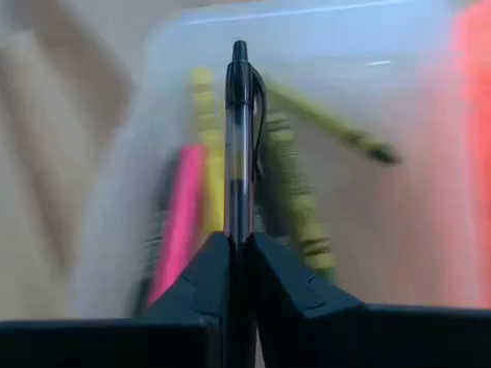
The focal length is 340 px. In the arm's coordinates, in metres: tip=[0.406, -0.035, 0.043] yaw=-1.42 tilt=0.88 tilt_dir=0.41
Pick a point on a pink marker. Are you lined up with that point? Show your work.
Pink marker: at (178, 223)
Going straight down, the gripper lands at: (260, 278)
Offset right in the image ≈ -0.033 m
Offset up in the image ≈ 0.024 m
Image right, in the arm's axes = (cos(yaw), sin(yaw)) = (cos(-1.42), sin(-1.42)) = (0.150, -0.989)
Image up, in the arm's axes = (-sin(yaw), cos(yaw)) = (0.989, 0.150)
Move = offset right × image right + offset up × image up = -0.033 × (0.150, -0.989) + 0.024 × (0.989, 0.150) = (0.019, 0.036) m
Target = tip + move = (0.406, -0.035) + (0.019, 0.036) = (0.425, 0.001) m
Distance to move = √(0.019² + 0.036²) = 0.041 m
Lined up (within 0.02 m)? 0.041 ≥ 0.02, so no
